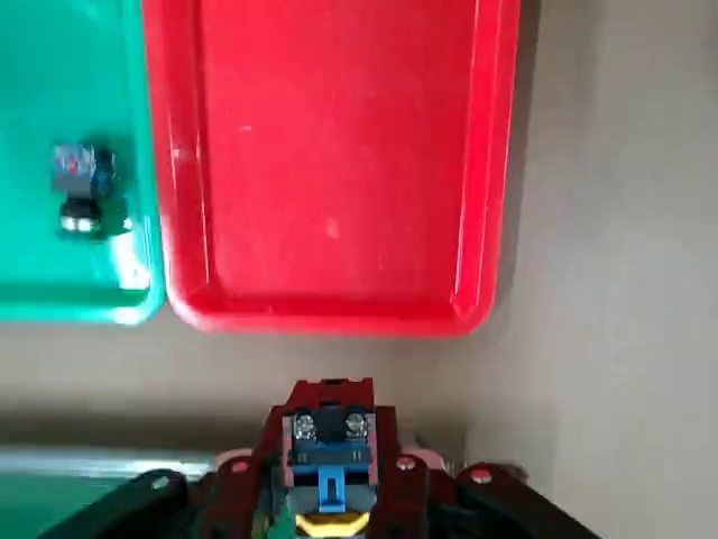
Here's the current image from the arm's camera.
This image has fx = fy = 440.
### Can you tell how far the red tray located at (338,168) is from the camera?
0.351 m.

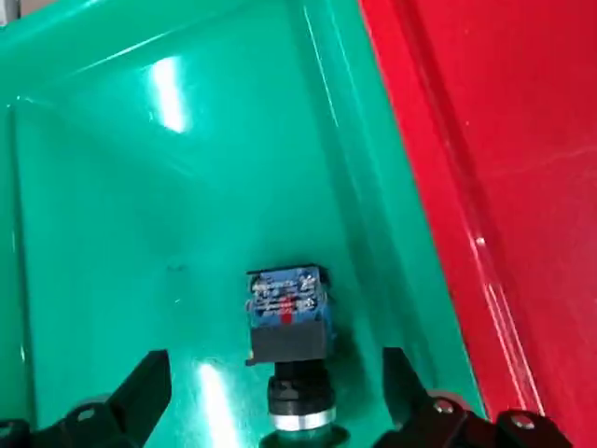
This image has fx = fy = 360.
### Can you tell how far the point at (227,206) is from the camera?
0.200 m.

